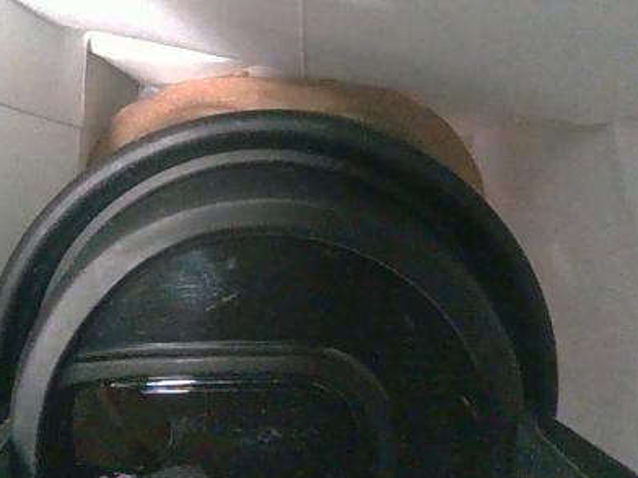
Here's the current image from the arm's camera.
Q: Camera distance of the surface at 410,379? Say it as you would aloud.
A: Nine centimetres
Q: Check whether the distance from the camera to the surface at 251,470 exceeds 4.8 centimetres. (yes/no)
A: Yes
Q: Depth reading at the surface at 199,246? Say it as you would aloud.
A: Eight centimetres
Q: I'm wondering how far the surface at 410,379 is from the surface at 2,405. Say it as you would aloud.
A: Six centimetres
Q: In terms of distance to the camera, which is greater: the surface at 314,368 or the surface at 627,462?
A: The surface at 627,462
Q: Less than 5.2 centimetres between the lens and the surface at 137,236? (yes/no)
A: No
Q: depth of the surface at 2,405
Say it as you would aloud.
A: Nine centimetres
